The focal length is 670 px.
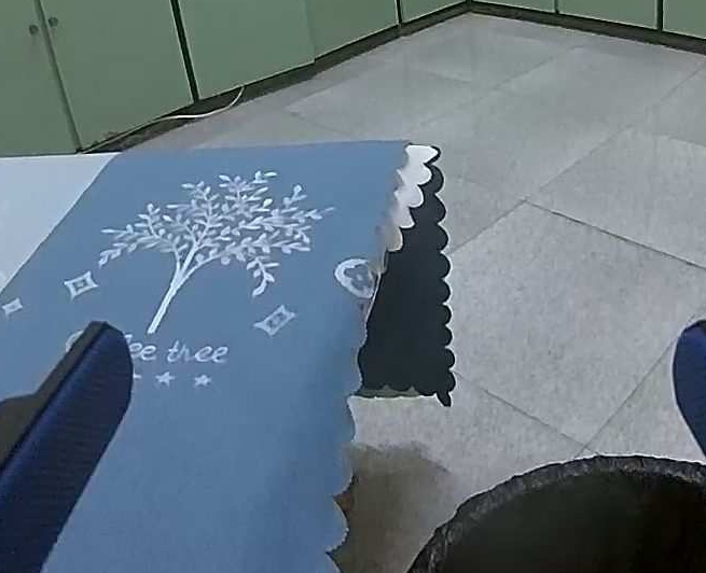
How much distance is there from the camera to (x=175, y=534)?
0.313 meters

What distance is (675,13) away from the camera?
1928mm

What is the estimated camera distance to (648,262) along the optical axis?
1.174 m

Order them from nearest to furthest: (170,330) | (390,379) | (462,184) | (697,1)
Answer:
(170,330)
(390,379)
(462,184)
(697,1)

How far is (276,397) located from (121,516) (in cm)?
11.5

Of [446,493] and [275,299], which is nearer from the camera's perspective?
[275,299]

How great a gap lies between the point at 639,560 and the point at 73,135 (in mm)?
1833

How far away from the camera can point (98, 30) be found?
173.5 centimetres

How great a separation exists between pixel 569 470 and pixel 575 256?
0.779 metres

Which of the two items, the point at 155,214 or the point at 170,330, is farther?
the point at 155,214

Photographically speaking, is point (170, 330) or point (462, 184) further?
point (462, 184)

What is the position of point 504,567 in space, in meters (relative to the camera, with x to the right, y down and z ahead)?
(0.130, 0.261, 0.553)

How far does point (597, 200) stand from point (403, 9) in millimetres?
1412

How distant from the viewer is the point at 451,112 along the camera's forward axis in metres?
1.845

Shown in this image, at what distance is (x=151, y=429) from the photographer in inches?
14.73

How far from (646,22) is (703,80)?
40.3 centimetres

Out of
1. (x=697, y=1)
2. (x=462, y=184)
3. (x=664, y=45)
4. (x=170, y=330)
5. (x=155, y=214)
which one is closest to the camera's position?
(x=170, y=330)

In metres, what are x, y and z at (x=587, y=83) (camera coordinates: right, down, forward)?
(0.722, -0.607, 1.866)

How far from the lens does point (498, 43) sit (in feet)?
7.426

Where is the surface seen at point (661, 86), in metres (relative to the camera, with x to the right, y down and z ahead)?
(0.936, -0.579, 1.780)

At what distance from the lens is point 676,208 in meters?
1.293

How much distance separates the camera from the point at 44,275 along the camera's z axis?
1.722 feet

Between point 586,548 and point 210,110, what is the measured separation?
74.58 inches
